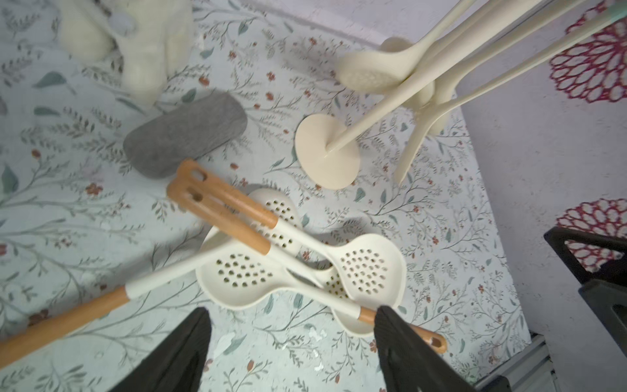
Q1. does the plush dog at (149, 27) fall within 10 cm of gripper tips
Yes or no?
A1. no

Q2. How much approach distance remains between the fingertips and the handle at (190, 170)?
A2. About 14.4 cm, forward only.

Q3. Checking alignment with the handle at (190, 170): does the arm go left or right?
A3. Left, no doubt.

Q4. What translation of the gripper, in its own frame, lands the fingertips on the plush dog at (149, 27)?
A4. It's 16.0 cm left, 13.2 cm up and 22.4 cm forward in the gripper's frame.

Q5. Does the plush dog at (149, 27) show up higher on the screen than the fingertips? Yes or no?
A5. Yes.

